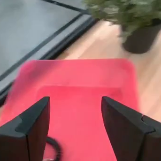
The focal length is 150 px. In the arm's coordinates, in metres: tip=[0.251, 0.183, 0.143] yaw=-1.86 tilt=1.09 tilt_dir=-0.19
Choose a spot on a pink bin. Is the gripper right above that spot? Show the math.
Pink bin: at (75, 81)
Going straight down, the gripper lands at: (89, 160)
Offset right in the image ≈ -0.011 m
Offset up in the image ≈ 0.139 m
Image right, in the arm's axes = (cos(yaw), sin(yaw)) = (cos(-1.86), sin(-1.86)) = (-0.285, -0.958)
Image up, in the arm's axes = (-sin(yaw), cos(yaw)) = (0.958, -0.285)
Move = offset right × image right + offset up × image up = -0.011 × (-0.285, -0.958) + 0.139 × (0.958, -0.285) = (0.136, -0.029) m
Goal = tip + move = (0.251, 0.183) + (0.136, -0.029) = (0.387, 0.154) m
Distance to move = √(0.136² + (-0.029)²) = 0.139 m
Lined up (within 0.02 m)? 0.139 ≥ 0.02, so no
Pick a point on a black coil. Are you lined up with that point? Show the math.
Black coil: at (53, 149)
Going straight down, the gripper lands at: (89, 160)
Offset right in the image ≈ -0.054 m
Offset up in the image ≈ 0.016 m
Image right, in the arm's axes = (cos(yaw), sin(yaw)) = (cos(-1.86), sin(-1.86)) = (-0.285, -0.958)
Image up, in the arm's axes = (-sin(yaw), cos(yaw)) = (0.958, -0.285)
Move = offset right × image right + offset up × image up = -0.054 × (-0.285, -0.958) + 0.016 × (0.958, -0.285) = (0.031, 0.047) m
Goal = tip + move = (0.251, 0.183) + (0.031, 0.047) = (0.282, 0.230) m
Distance to move = √(0.031² + 0.047²) = 0.056 m
Lined up (within 0.02 m)? 0.056 ≥ 0.02, so no
